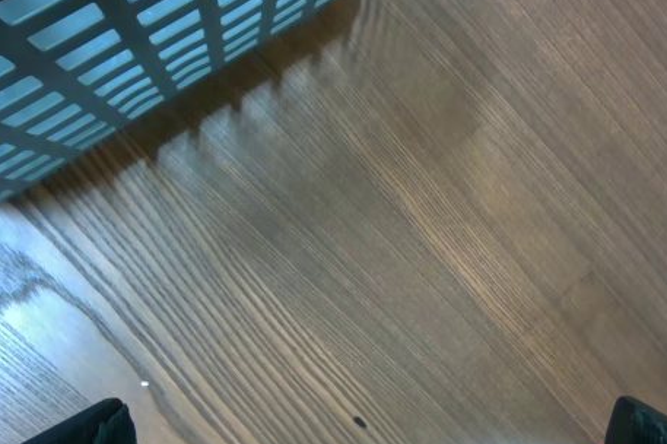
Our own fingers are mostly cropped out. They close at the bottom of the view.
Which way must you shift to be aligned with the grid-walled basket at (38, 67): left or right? The answer is left.
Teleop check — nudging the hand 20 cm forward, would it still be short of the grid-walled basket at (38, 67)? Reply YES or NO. NO
